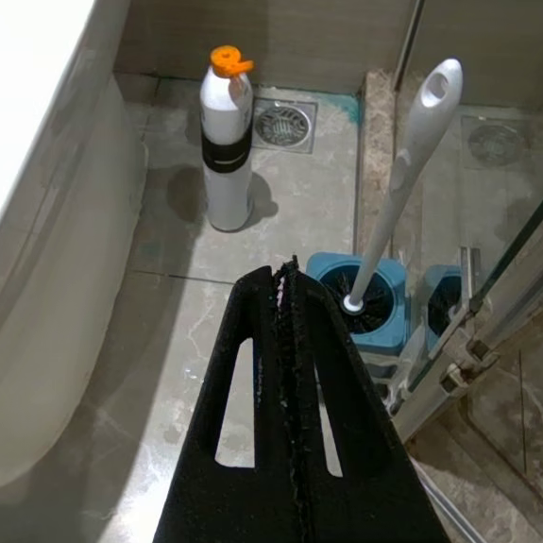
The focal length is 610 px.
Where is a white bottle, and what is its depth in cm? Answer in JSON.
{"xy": [225, 84], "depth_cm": 61.7}
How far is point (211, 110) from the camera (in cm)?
63.5
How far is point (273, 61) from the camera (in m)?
0.882
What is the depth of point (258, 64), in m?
0.892
